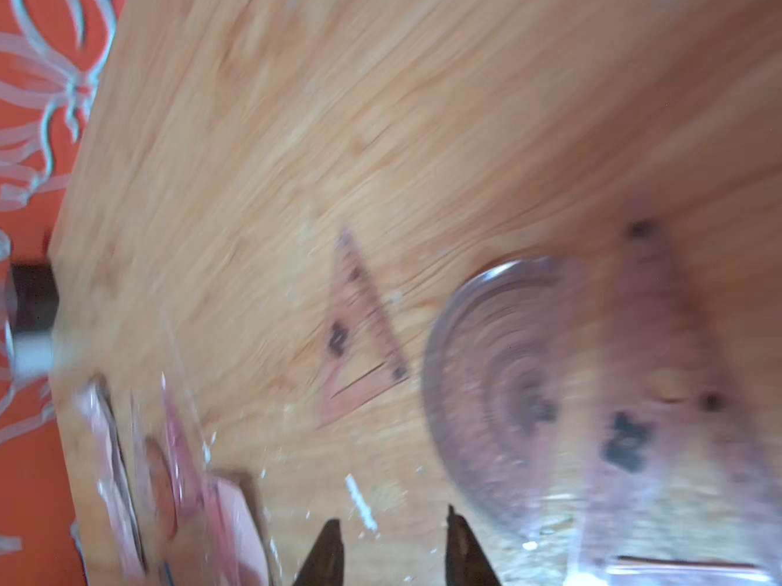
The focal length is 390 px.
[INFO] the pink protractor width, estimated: 57 mm
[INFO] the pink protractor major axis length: 95 mm
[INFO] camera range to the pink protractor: 153 mm
